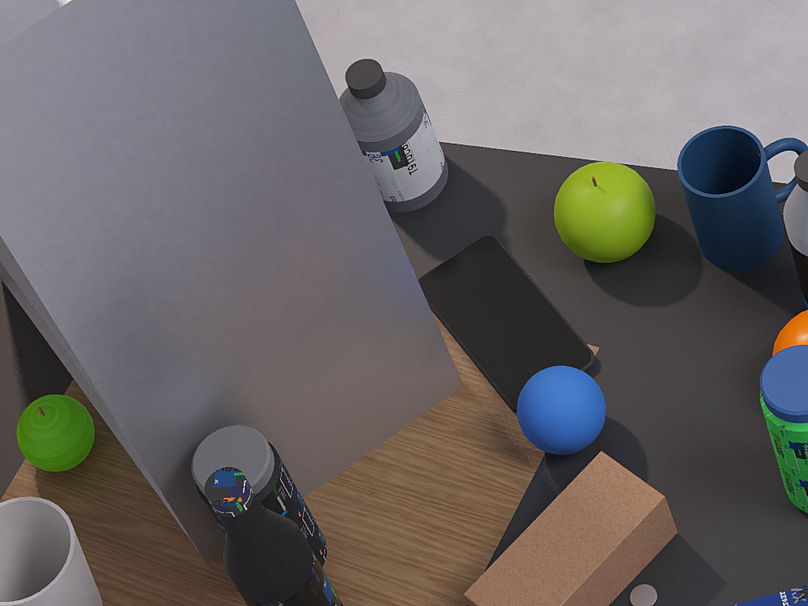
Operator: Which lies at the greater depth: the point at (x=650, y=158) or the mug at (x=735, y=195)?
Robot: the point at (x=650, y=158)
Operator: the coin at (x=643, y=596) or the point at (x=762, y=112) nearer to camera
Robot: the coin at (x=643, y=596)
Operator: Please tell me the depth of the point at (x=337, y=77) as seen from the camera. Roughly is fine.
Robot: 335 centimetres
